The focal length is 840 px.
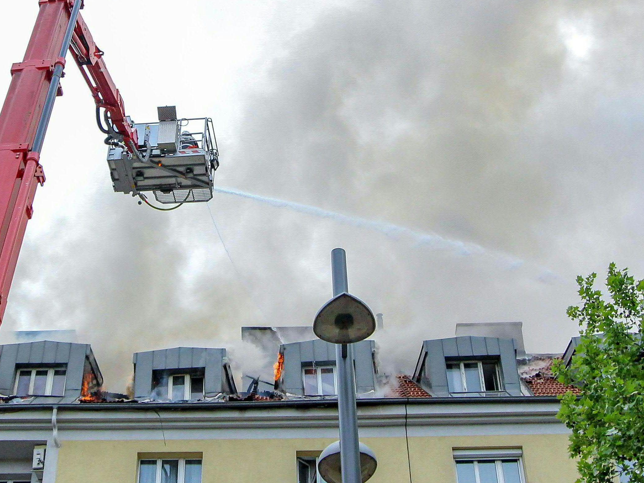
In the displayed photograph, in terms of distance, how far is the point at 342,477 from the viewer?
9.22 m

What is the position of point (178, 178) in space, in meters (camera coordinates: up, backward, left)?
(1.43, -18.86, 3.24)

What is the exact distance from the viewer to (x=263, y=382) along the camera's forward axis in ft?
82.0

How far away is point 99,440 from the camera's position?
64.6 feet

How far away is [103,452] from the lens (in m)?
19.5

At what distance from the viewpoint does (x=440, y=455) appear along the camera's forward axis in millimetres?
19600

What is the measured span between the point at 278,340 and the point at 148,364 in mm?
6456

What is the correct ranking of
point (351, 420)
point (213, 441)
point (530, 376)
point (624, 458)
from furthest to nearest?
point (530, 376) > point (213, 441) > point (624, 458) > point (351, 420)

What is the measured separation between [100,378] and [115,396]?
48.3 inches

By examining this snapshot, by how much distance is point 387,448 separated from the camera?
64.6ft

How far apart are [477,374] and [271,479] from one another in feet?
20.6

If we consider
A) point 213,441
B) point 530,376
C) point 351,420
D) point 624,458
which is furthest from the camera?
point 530,376

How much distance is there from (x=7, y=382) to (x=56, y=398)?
1.38 metres

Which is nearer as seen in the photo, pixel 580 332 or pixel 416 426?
pixel 580 332

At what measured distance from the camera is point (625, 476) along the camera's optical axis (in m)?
19.3

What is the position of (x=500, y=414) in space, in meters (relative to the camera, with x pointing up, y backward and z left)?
(-4.05, -19.95, -4.18)

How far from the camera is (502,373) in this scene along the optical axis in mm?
21921

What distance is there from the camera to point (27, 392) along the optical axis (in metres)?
21.7

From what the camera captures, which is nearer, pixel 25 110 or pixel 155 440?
pixel 25 110

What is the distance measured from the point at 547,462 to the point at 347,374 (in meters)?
11.5

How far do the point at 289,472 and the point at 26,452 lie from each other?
6337mm

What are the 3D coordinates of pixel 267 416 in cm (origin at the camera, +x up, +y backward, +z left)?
(-409, -1982, 128)

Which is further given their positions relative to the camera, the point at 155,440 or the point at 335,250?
the point at 155,440
